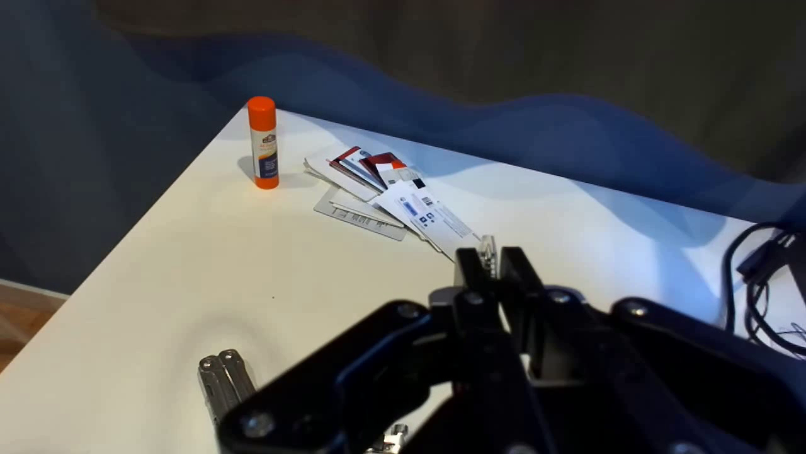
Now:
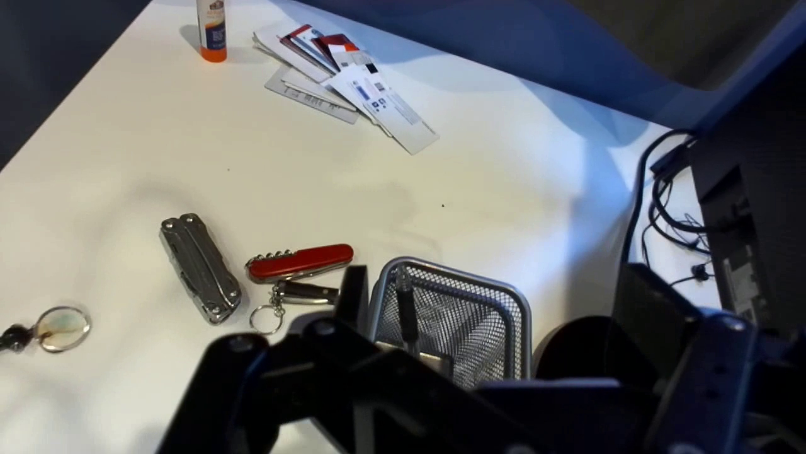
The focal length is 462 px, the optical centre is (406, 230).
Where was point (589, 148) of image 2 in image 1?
[661, 250]
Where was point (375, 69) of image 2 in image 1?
[422, 184]
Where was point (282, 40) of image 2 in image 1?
[331, 163]
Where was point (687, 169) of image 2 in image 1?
[784, 269]
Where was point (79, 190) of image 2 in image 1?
[127, 327]
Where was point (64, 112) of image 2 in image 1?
[124, 248]
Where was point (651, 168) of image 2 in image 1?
[738, 269]
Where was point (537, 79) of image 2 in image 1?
[592, 180]
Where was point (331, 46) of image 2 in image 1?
[378, 165]
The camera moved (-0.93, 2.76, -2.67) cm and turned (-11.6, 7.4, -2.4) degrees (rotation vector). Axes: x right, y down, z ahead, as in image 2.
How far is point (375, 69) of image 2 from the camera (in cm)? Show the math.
In image 1: (422, 184)
Lens distortion: small
With the camera's turn undone = (422, 184) rotated by (11.6, -7.4, 2.4) degrees = (365, 85)
Shift in y = 85 - 69 = 16 px
Pixels from centre = 85 - 230 = -145 px
Depth = (focal length · move down - pixels from centre · move ahead) / shift = (462 · 2.76 - (-145) · (-2.67)) / 16 = (1275.12 - 387.15) / 16 = 887.97 / 16 = 55.5 cm
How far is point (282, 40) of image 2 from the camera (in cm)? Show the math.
In image 1: (331, 163)
Lens distortion: small
With the camera's turn undone = (331, 163) rotated by (11.6, -7.4, 2.4) degrees = (267, 55)
Shift in x = 267 - 282 = -15 px
Pixels from centre = 267 - 406 = -139 px
Depth = (focal length · move right - pixels from centre · move ahead) / shift = (462 · (-0.93) - (-139) · (-2.67)) / (-15) = (-429.66 - 371.13) / (-15) = -800.79 / (-15) = 53.4 cm
